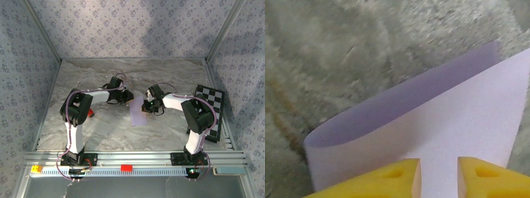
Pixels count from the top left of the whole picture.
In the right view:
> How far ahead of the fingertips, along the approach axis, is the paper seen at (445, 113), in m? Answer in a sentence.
Measured along the approach axis, the fingertips are short of the paper seen at (445, 113) by 0.036 m.
